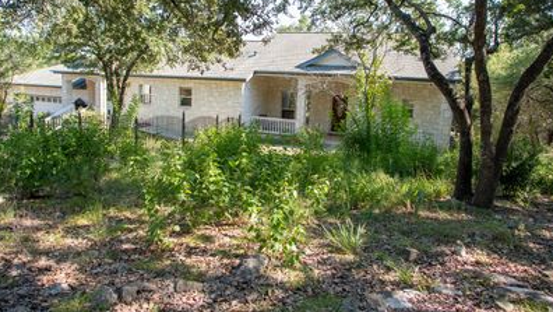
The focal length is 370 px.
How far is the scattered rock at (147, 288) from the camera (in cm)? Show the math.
Endpoints: (135, 288), (157, 287)
Actual size ≈ 17.1 cm
Size in the image = √((157 − 135)² + (288 − 287)²) = 22 px
Distance from the camera = focal length × actual size ÷ size in the image = 370 × 17.1 ÷ 22 = 287.6 cm
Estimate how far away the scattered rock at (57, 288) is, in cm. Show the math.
Endpoints: (45, 292), (70, 287)
Actual size ≈ 19.3 cm
Size in the image = √((70 − 45)² + (292 − 287)²) = 25 px
Distance from the camera = focal length × actual size ÷ size in the image = 370 × 19.3 ÷ 25 = 285.6 cm
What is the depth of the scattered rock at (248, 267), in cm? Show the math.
Endpoints: (234, 277), (266, 257)
Actual size ≈ 32.6 cm
Size in the image = √((266 − 234)² + (277 − 257)²) = 38 px
Distance from the camera = focal length × actual size ÷ size in the image = 370 × 32.6 ÷ 38 = 317.4 cm
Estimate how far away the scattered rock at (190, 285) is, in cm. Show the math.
Endpoints: (174, 285), (203, 285)
Actual size ≈ 22.3 cm
Size in the image = 203 − 174 = 29 px
Distance from the camera = focal length × actual size ÷ size in the image = 370 × 22.3 ÷ 29 = 284.5 cm
